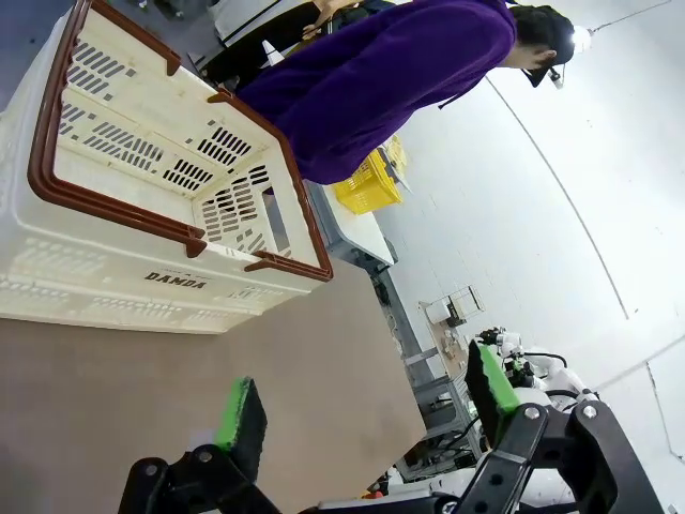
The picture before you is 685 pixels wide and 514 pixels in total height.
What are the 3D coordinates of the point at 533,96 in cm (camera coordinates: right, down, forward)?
(218.6, -191.6, 383.2)

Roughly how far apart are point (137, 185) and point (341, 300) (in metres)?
0.625

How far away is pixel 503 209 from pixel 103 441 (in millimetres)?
4285

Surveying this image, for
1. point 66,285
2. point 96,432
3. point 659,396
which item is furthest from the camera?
point 659,396

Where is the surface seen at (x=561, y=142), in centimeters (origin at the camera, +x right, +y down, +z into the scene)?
(240.9, -133.2, 370.2)

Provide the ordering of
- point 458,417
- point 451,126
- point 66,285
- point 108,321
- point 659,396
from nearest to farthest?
point 66,285 < point 108,321 < point 458,417 < point 659,396 < point 451,126

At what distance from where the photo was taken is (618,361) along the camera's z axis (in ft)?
10.882

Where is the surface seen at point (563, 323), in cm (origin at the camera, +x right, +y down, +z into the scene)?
(233.9, 64.6, 365.5)

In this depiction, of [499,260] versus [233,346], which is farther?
[499,260]

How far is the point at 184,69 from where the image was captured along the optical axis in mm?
391

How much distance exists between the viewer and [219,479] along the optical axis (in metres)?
0.087

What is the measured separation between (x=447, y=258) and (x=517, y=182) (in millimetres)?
1174

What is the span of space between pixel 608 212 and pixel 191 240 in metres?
4.362

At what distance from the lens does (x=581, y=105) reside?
356.2cm

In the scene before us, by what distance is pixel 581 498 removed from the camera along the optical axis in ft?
0.267

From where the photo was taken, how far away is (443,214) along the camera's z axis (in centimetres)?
434.4

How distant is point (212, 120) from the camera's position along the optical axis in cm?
48.4

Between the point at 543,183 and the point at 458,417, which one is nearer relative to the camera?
the point at 458,417

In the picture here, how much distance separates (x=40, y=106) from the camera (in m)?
0.191

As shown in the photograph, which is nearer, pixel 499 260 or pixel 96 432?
pixel 96 432

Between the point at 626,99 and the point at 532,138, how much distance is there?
4.304ft

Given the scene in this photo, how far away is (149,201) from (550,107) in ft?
14.718

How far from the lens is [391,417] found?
0.956 m
